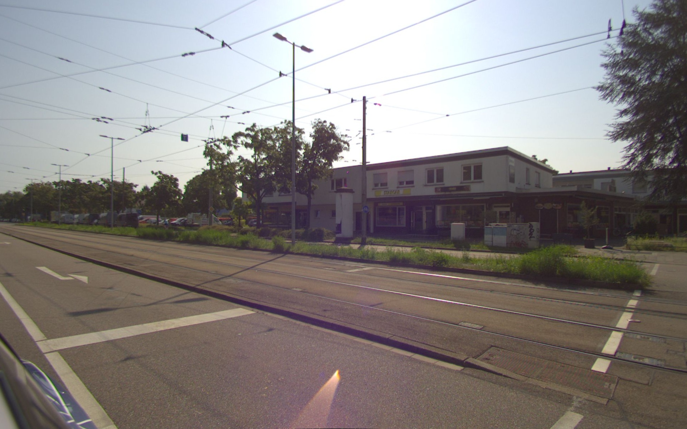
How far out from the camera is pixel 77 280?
9581mm

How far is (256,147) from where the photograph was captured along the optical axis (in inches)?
1393

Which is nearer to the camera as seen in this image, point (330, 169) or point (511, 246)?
point (511, 246)

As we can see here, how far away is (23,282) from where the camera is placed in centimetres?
910

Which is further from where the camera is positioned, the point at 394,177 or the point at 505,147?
the point at 394,177

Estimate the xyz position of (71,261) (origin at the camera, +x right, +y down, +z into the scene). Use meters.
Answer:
(-10.92, 1.94, 14.64)

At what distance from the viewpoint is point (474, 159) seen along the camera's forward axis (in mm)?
28144

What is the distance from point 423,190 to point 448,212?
16.6 feet

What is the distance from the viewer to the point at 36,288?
8201 mm

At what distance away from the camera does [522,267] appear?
10075mm

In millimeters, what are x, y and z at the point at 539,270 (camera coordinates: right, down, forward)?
(5529, 1517, 9811)

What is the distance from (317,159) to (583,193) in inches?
826

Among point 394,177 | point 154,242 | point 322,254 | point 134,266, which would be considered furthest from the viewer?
point 394,177

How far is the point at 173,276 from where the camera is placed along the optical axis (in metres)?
10.0

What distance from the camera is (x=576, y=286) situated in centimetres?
892

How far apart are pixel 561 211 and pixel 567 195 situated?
4.00ft

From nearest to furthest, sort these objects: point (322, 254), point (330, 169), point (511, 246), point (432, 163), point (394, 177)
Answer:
point (322, 254)
point (511, 246)
point (432, 163)
point (394, 177)
point (330, 169)

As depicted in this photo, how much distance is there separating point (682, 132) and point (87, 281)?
122ft

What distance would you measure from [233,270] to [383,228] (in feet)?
86.5

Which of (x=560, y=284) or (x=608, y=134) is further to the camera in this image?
(x=608, y=134)

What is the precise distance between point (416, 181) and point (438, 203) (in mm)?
2942

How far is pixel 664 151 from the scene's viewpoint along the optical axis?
1007 inches

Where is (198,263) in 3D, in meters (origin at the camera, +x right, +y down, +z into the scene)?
(-5.29, 1.84, 13.53)
